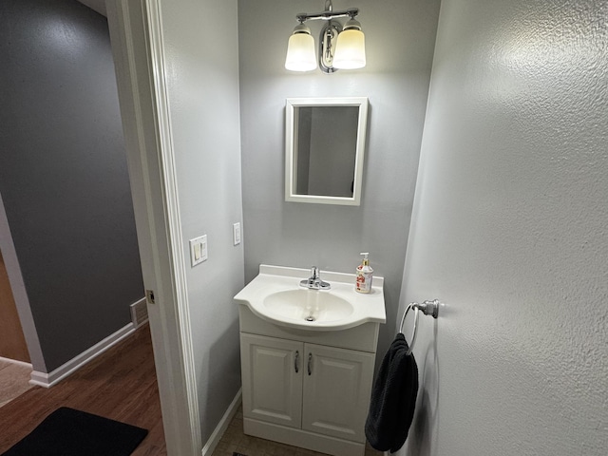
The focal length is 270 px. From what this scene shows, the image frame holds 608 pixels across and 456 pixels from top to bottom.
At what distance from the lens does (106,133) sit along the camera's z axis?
6.68 feet

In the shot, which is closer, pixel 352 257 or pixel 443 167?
pixel 443 167

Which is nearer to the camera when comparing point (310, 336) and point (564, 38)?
point (564, 38)

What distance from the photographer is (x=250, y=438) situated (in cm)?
152

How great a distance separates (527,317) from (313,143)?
4.18 feet

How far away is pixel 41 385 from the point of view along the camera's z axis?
1.80 metres

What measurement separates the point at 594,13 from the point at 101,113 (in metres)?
2.53

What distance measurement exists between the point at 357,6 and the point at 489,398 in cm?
158

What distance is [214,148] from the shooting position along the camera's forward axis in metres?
1.30

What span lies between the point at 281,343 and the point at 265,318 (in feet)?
0.64

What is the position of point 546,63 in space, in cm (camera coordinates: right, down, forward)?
(33, -22, 37)

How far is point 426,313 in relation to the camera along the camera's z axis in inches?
32.6

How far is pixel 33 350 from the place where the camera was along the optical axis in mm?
1757

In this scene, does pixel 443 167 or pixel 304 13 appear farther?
pixel 304 13

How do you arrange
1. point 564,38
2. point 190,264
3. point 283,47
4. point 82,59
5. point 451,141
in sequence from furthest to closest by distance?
point 82,59
point 283,47
point 190,264
point 451,141
point 564,38

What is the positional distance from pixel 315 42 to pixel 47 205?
6.13ft

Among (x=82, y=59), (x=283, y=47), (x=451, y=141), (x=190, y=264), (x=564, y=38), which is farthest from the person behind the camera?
(x=82, y=59)

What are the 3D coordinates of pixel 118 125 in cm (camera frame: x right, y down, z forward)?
(-144, -79, 211)

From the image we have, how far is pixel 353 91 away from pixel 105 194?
1.93 meters

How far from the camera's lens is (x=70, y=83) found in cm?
178

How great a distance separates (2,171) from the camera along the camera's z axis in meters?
1.48

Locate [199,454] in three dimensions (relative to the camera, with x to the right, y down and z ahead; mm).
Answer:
(-509, 1108, 1333)

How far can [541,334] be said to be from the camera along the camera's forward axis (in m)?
0.34
